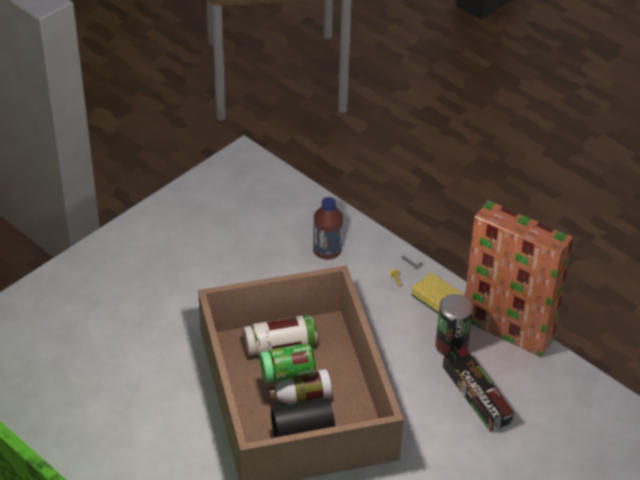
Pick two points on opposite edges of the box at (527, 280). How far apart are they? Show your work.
Actual size: about 18.8 cm
Edge pixels: (468, 269), (563, 287)
Apparent size = sqrt((563 - 468)^2 + (287 - 269)^2) = 97 px
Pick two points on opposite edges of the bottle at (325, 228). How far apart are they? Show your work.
Actual size: about 6.0 cm
Edge pixels: (313, 228), (342, 228)
Apparent size = 342 - 313 = 29 px
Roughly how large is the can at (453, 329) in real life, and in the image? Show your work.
Actual size: about 11.6 cm
Edge pixels: (451, 351), (457, 294)
Apparent size = sqrt((457 - 451)^2 + (351 - 294)^2) = 57 px
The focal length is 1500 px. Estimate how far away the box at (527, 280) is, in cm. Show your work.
Depth = focal length * actual size / apparent size = 1500 * 18.8 / 97 = 290.7 cm
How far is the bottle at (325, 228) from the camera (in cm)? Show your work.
Depth = focal length * actual size / apparent size = 1500 * 6.0 / 29 = 310.3 cm
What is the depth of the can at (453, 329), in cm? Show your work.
Depth = focal length * actual size / apparent size = 1500 * 11.6 / 57 = 305.3 cm
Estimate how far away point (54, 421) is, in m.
2.832
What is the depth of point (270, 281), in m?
2.937
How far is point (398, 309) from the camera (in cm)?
305.4
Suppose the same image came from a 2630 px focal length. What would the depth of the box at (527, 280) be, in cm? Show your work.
Depth = focal length * actual size / apparent size = 2630 * 18.8 / 97 = 509.7 cm
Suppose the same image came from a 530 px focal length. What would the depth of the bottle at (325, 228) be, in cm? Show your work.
Depth = focal length * actual size / apparent size = 530 * 6.0 / 29 = 109.7 cm
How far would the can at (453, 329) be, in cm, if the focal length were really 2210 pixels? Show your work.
Depth = focal length * actual size / apparent size = 2210 * 11.6 / 57 = 449.8 cm
